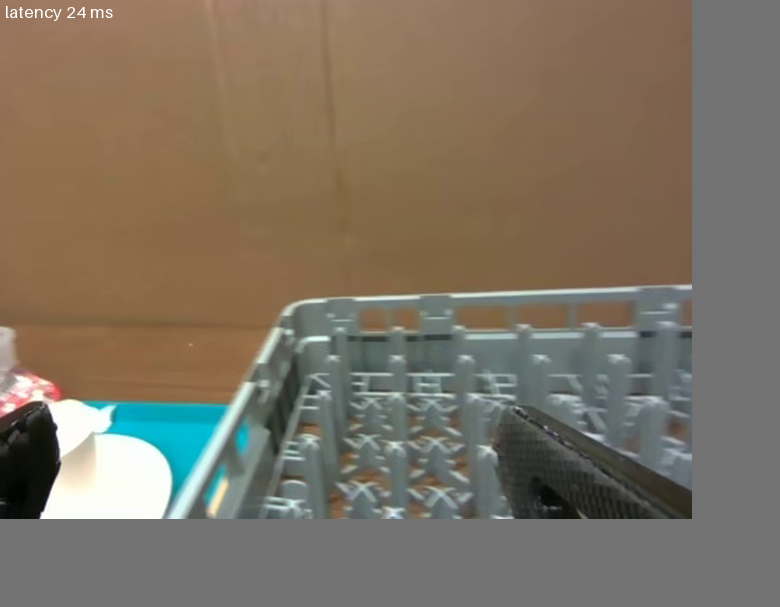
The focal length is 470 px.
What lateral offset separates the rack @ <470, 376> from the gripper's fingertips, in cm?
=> right 18 centimeters
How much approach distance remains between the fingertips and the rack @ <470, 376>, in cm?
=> 28 centimeters
